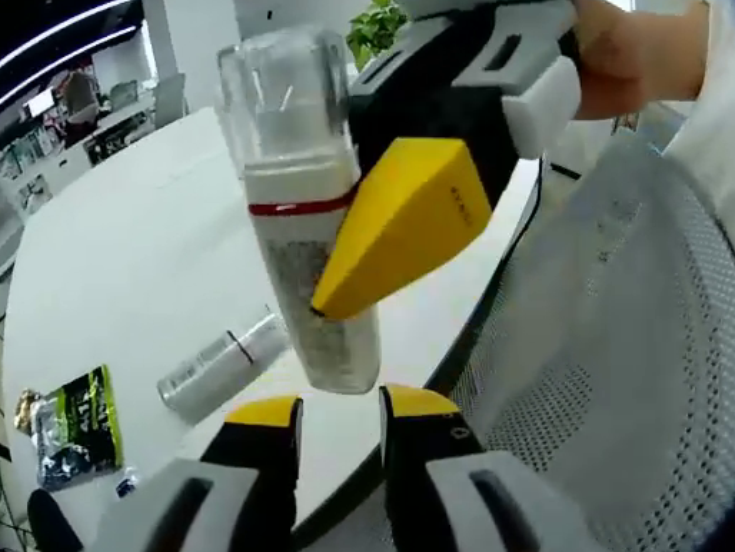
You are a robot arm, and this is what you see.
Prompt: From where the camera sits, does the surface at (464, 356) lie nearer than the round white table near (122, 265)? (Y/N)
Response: Y

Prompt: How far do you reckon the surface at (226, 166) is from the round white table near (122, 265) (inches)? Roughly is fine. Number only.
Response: 11

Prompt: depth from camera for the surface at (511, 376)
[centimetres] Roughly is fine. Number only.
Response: 20

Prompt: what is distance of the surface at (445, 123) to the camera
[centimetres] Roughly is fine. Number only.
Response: 6

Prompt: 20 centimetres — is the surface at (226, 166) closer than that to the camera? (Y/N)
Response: N

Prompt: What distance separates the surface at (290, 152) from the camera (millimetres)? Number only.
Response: 61

